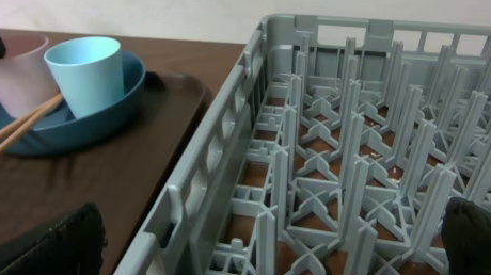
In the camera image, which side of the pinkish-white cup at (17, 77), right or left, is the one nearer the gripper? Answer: right
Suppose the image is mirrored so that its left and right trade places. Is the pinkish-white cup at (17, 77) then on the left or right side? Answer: right
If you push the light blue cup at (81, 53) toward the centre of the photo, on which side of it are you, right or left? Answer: left
